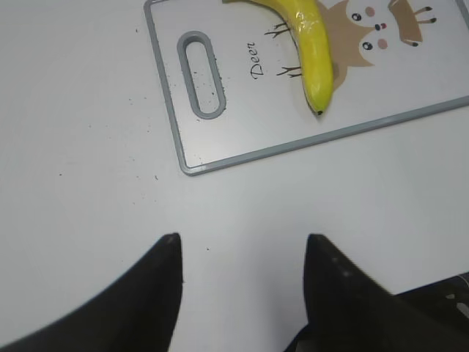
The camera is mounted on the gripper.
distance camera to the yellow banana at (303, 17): 0.383 meters.
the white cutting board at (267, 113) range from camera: 0.397 meters.
